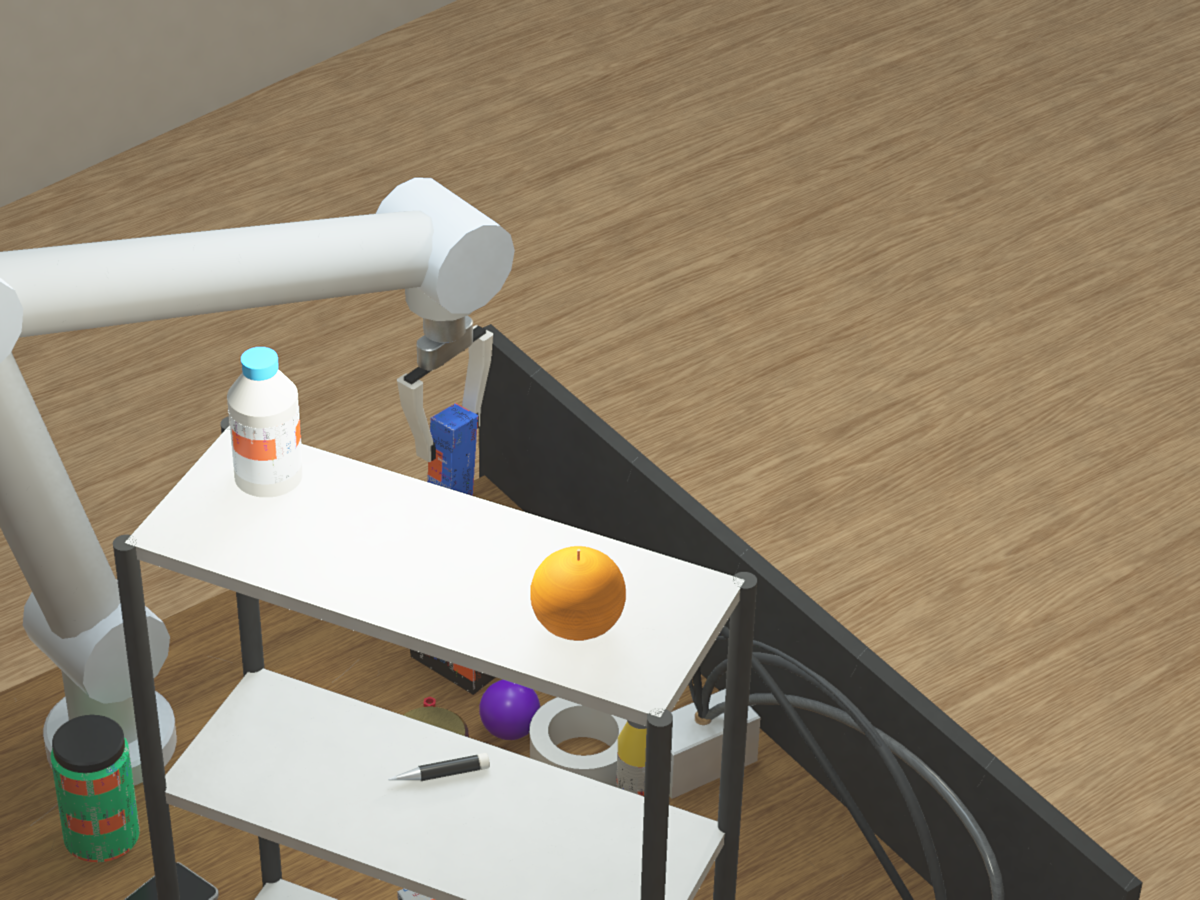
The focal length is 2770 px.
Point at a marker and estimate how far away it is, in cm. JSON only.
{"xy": [445, 768], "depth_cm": 252.2}
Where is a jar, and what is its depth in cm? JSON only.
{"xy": [94, 788], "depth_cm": 278.4}
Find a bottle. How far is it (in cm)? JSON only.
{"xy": [264, 427], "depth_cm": 232.8}
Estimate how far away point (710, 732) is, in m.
2.921
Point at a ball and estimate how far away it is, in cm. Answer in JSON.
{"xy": [508, 709], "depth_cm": 296.2}
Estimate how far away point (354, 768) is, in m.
2.538
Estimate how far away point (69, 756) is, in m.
2.773
